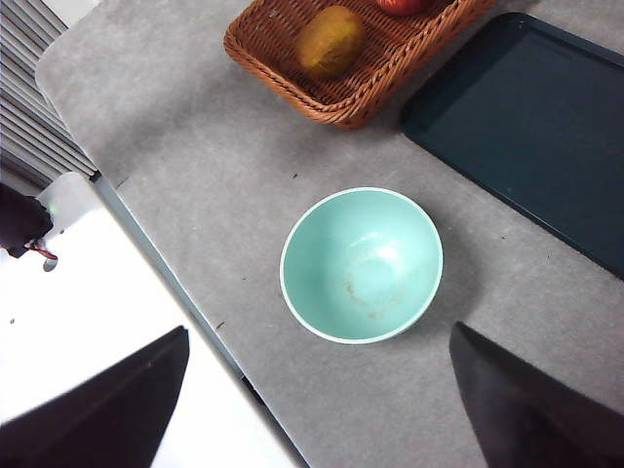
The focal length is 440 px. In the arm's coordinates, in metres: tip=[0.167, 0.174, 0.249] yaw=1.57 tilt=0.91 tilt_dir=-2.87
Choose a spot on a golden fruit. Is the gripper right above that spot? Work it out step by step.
Golden fruit: pixel (331, 41)
Where the gripper would land: (424, 419)
Gap right in the image ≈ -0.041 m
Gap up in the image ≈ 0.321 m
Image right, in the arm's axes = (cos(yaw), sin(yaw)) = (cos(1.57), sin(1.57)) = (0.001, 1.000)
Image up, in the arm's axes = (-sin(yaw), cos(yaw)) = (-1.000, 0.001)
Move = gap right × image right + gap up × image up = -0.041 × (0.001, 1.000) + 0.321 × (-1.000, 0.001) = (-0.321, -0.041) m
Target = tip + move = (0.167, 0.174) + (-0.321, -0.041) = (-0.154, 0.133) m
Distance to move = √((-0.321)² + (-0.041)²) = 0.324 m
Lined up (within 0.02 m)? 0.324 ≥ 0.02, so no
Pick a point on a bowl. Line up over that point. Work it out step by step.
Bowl: pixel (361, 265)
Where the gripper would land: (424, 419)
Gap right in the image ≈ -0.037 m
Gap up in the image ≈ 0.119 m
Image right, in the arm's axes = (cos(yaw), sin(yaw)) = (cos(1.57), sin(1.57)) = (0.001, 1.000)
Image up, in the arm's axes = (-sin(yaw), cos(yaw)) = (-1.000, 0.001)
Move = gap right × image right + gap up × image up = -0.037 × (0.001, 1.000) + 0.119 × (-1.000, 0.001) = (-0.119, -0.037) m
Target = tip + move = (0.167, 0.174) + (-0.119, -0.037) = (0.048, 0.137) m
Distance to move = √((-0.119)² + (-0.037)²) = 0.125 m
Lined up to begin with (within 0.02 m)? 0.125 ≥ 0.02, so no
